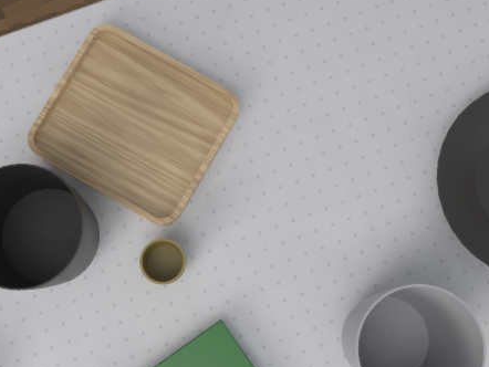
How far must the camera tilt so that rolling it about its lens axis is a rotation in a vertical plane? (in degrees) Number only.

82

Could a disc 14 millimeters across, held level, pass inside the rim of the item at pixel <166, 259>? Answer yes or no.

Yes

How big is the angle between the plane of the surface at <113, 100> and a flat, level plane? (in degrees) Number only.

0

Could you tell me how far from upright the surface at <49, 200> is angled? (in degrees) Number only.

90

